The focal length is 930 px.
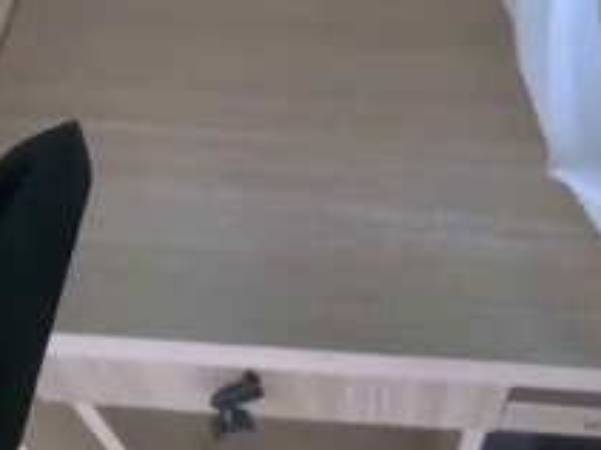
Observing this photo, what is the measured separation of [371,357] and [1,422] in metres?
0.362

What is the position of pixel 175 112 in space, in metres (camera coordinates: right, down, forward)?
(-0.070, -0.064, 0.543)

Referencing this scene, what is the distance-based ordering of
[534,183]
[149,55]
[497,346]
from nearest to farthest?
1. [497,346]
2. [534,183]
3. [149,55]

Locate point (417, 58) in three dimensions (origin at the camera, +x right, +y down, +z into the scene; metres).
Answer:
(0.070, -0.099, 0.557)

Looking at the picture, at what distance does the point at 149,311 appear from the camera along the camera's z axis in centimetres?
47.7

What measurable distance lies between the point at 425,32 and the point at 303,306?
0.644 ft

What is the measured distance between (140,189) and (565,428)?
0.290 m

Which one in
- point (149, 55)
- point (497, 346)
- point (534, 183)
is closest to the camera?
point (497, 346)

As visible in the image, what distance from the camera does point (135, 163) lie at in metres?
0.524

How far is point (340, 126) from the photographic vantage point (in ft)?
1.746

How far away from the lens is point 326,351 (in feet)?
1.514

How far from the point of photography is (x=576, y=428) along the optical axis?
1.871 feet

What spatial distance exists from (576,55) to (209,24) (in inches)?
8.90

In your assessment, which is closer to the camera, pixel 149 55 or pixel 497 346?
pixel 497 346

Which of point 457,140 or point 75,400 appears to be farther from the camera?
point 75,400

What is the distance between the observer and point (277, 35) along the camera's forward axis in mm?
571

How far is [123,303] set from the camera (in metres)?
0.481

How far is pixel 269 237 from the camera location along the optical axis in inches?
19.55

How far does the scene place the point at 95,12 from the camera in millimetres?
586

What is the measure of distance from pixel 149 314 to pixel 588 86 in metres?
0.248

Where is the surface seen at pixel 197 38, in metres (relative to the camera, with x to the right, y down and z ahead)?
(-0.061, -0.112, 0.572)

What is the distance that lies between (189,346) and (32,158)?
0.358 m
